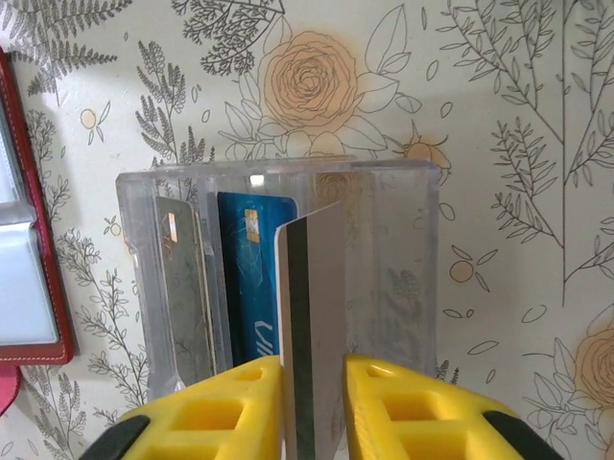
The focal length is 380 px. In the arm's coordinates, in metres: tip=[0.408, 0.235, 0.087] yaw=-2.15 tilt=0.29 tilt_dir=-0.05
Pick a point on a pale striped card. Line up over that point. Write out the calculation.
Pale striped card: pixel (312, 327)
Where the gripper would land: (314, 372)
Gap right in the picture ≈ 0.001 m
Gap up in the picture ≈ 0.015 m
Picture right, in the arm's axes = (cos(yaw), sin(yaw)) = (cos(-2.15), sin(-2.15)) = (-0.547, -0.837)
Picture up, in the arm's axes = (-sin(yaw), cos(yaw)) = (0.837, -0.547)
Move = gap right × picture right + gap up × picture up = 0.001 × (-0.547, -0.837) + 0.015 × (0.837, -0.547) = (0.012, -0.009) m
Goal = tip + move = (0.408, 0.235) + (0.012, -0.009) = (0.420, 0.226) m
Length of the move = √(0.012² + (-0.009)²) = 0.015 m
Already lined up (within 0.02 m)? 0.015 < 0.02, so yes
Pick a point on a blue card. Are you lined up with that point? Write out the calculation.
Blue card: pixel (251, 278)
Where the gripper would land: (314, 372)
Gap right in the picture ≈ -0.025 m
Gap up in the picture ≈ 0.013 m
Picture right, in the arm's axes = (cos(yaw), sin(yaw)) = (cos(-2.15), sin(-2.15)) = (-0.547, -0.837)
Picture up, in the arm's axes = (-sin(yaw), cos(yaw)) = (0.837, -0.547)
Move = gap right × picture right + gap up × picture up = -0.025 × (-0.547, -0.837) + 0.013 × (0.837, -0.547) = (0.025, 0.014) m
Goal = tip + move = (0.408, 0.235) + (0.025, 0.014) = (0.433, 0.249) m
Length of the move = √(0.025² + 0.014²) = 0.029 m
Lined up (within 0.02 m)? 0.029 ≥ 0.02, so no
